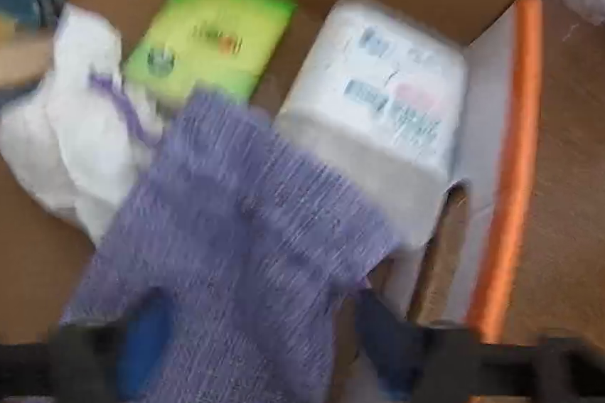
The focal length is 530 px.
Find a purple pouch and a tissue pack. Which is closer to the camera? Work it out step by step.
Purple pouch: at (236, 224), depth ≈ 15.3 cm
Tissue pack: at (378, 82), depth ≈ 18.2 cm
Depths: 15.3 < 18.2
Answer: purple pouch
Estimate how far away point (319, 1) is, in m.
0.21
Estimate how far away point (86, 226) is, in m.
0.16
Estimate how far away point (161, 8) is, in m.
0.22
